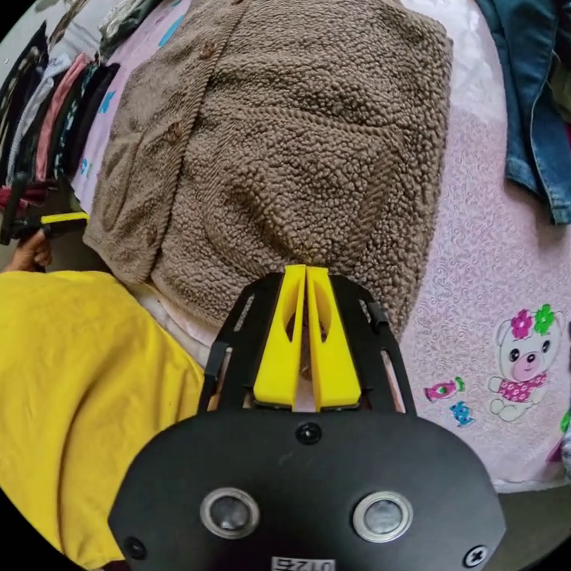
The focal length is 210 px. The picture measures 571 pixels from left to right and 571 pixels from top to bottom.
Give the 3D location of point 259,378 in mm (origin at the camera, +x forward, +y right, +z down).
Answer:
(67, -9, 30)

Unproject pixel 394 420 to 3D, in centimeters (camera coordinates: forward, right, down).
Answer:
(4.7, 2.8, 3.7)

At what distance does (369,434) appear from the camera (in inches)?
1.76

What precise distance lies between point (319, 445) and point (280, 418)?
1.2 cm

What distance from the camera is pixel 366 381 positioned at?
64 mm

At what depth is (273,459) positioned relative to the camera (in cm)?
4.2

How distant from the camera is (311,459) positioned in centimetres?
4.2

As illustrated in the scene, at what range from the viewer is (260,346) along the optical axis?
7.7cm

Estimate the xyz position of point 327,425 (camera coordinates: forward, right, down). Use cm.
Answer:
(4.8, 1.0, 3.6)

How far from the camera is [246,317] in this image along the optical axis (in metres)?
0.09

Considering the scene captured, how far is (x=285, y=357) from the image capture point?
0.07 metres

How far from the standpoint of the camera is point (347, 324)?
8.3cm

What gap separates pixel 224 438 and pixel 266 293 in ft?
0.21

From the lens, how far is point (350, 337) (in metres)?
0.08
